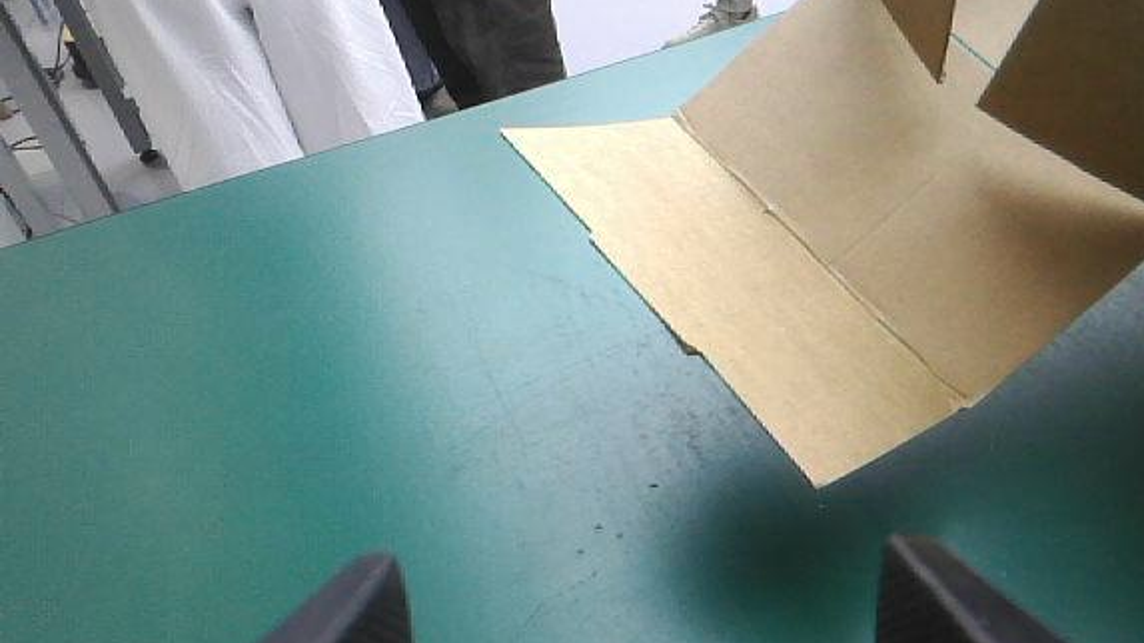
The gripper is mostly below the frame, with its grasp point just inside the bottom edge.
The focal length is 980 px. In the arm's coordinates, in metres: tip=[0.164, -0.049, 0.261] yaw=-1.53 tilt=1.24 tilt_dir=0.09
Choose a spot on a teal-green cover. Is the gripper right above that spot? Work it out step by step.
Teal-green cover: pixel (302, 366)
Going straight down, the gripper lands: below the picture
Gap right in the picture ≈ -0.201 m
Gap up in the picture ≈ 0.324 m
Picture right, in the arm's axes = (cos(yaw), sin(yaw)) = (cos(-1.53), sin(-1.53)) = (0.041, -0.999)
Picture up, in the arm's axes = (-sin(yaw), cos(yaw)) = (0.999, 0.041)
Move = gap right * picture right + gap up * picture up = -0.201 * (0.041, -0.999) + 0.324 * (0.999, 0.041) = (0.315, 0.214) m
Target = tip + move = (0.164, -0.049) + (0.315, 0.214) = (0.479, 0.165) m
Length of the move = sqrt(0.315^2 + 0.214^2) = 0.381 m
Lined up (within 0.02 m)? 0.381 >= 0.02, so no
